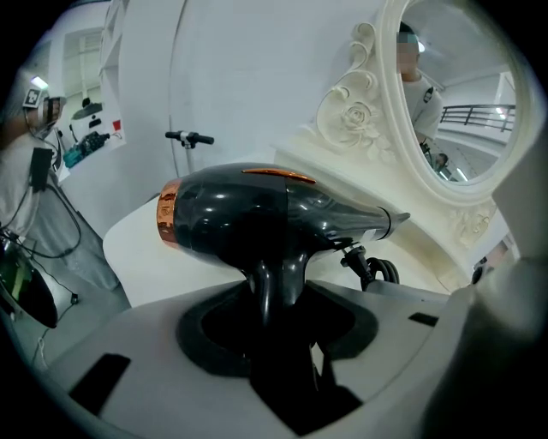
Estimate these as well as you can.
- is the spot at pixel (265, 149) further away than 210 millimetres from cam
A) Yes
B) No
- A
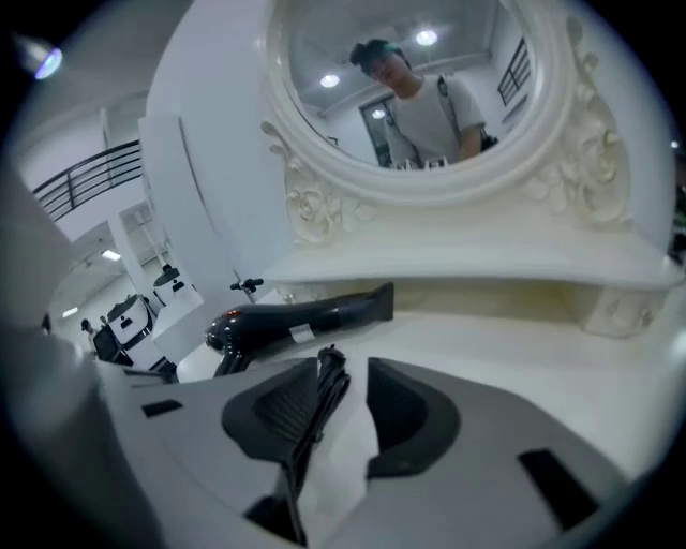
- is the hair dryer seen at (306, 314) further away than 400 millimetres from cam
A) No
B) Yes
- A
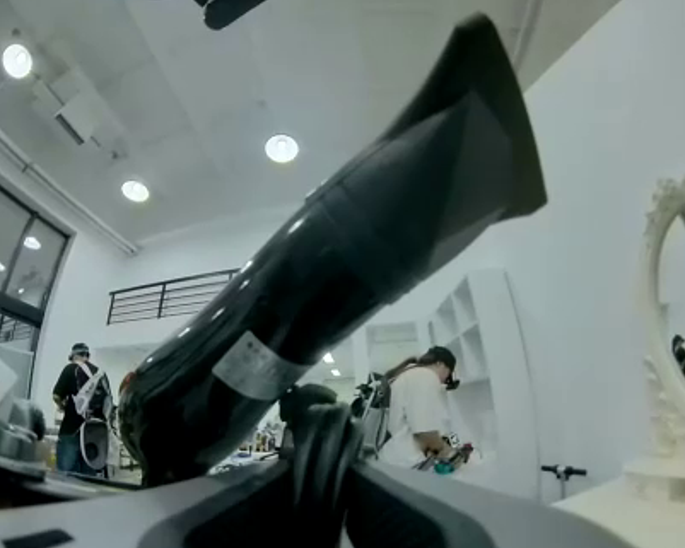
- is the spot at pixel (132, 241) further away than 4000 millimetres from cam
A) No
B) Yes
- B
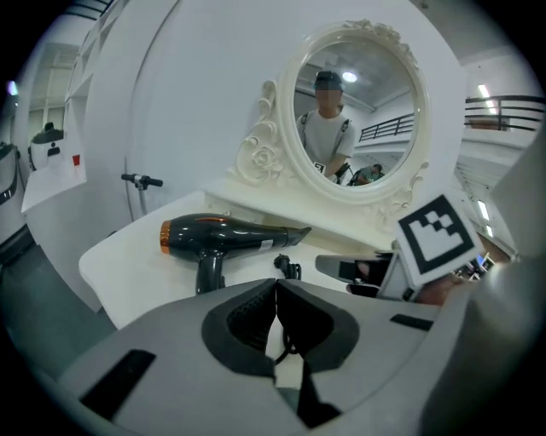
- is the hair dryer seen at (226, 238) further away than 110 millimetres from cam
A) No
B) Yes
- B
